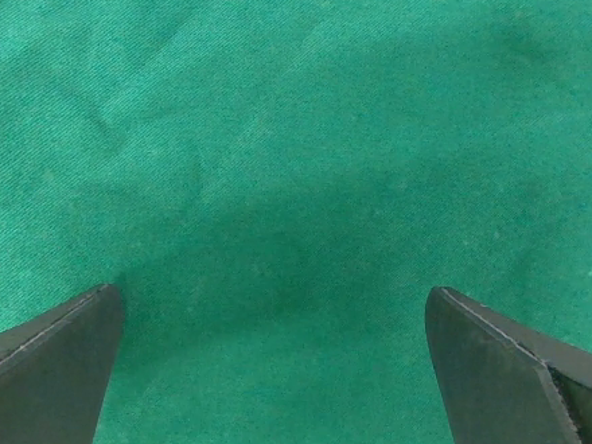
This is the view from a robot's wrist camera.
* **point [490, 319] depth from viewpoint:** 112 mm
* **point [15, 300] depth:** 156 mm
* **Euclidean point [15, 300]–point [180, 233]:** 54 mm
* **distance from camera to point [299, 105]:** 166 mm
* **distance camera to point [180, 233]:** 167 mm
* **lens-to-point [132, 84] distance:** 161 mm
* **range to point [350, 345]:** 182 mm
* **depth reading for point [408, 78]:** 165 mm
